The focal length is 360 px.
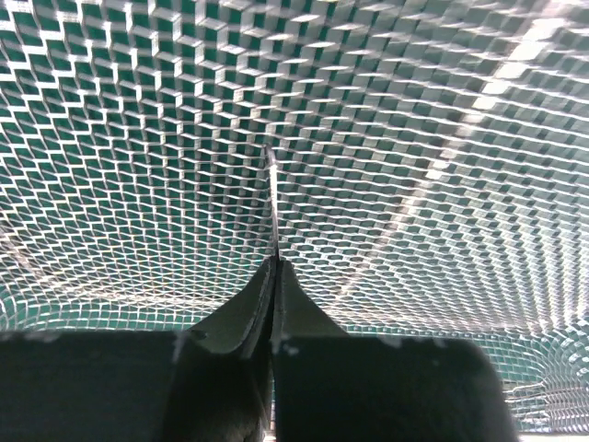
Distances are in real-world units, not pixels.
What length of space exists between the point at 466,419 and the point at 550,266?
194mm

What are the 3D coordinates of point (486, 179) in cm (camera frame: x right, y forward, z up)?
(7.1, 13.1, 1.7)

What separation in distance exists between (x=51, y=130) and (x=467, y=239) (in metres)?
0.17

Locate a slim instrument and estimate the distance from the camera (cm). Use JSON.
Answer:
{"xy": [273, 203], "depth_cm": 14.0}

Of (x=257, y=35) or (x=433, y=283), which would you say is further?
(x=433, y=283)

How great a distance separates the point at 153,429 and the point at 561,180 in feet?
0.51

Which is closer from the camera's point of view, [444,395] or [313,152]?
[444,395]

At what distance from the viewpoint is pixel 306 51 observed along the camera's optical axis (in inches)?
3.65

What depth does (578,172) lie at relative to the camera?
0.422 feet

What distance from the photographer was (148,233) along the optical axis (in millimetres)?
156

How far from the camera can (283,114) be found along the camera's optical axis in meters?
0.11

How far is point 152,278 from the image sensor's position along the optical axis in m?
0.19

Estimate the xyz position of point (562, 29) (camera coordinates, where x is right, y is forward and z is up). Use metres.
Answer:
(0.067, 0.088, 0.048)

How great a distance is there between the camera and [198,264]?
176 mm

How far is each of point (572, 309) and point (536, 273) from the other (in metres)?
0.07

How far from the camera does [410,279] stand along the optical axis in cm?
19.1

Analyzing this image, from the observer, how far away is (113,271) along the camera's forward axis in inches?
7.14

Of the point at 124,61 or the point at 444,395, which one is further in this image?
the point at 124,61
